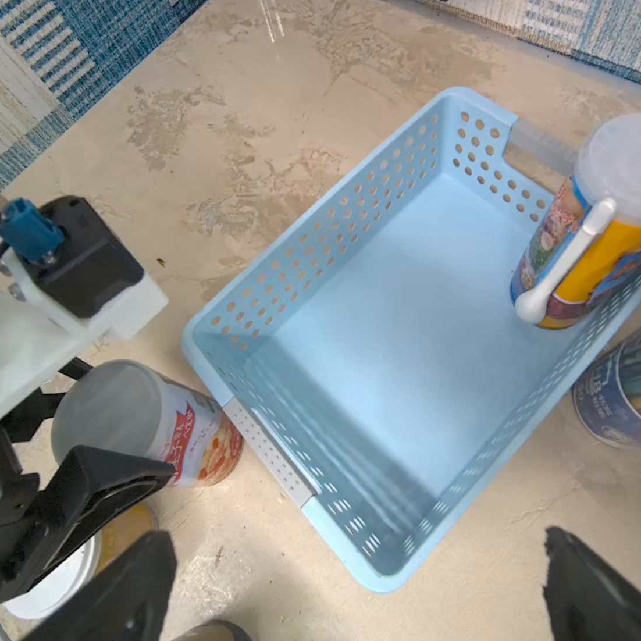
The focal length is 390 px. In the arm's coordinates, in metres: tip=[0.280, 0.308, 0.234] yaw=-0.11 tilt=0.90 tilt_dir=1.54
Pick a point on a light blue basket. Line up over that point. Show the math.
Light blue basket: pixel (384, 366)
Going straight down, the gripper lands at: (386, 541)
Gap right in the picture ~ 0.001 m
Gap up in the picture ~ 0.129 m
Picture right, in the arm's axes = (cos(yaw), sin(yaw)) = (cos(-0.11), sin(-0.11)) = (0.994, -0.110)
Picture up, in the arm's axes = (-sin(yaw), cos(yaw)) = (0.110, 0.994)
Move = gap right * picture right + gap up * picture up = 0.001 * (0.994, -0.110) + 0.129 * (0.110, 0.994) = (0.015, 0.128) m
New position = tip + move = (0.280, 0.308) + (0.015, 0.128) = (0.295, 0.436) m
Length of the move = sqrt(0.015**2 + 0.128**2) = 0.129 m
Lined up to begin with (within 0.02 m)? 0.129 >= 0.02, so no
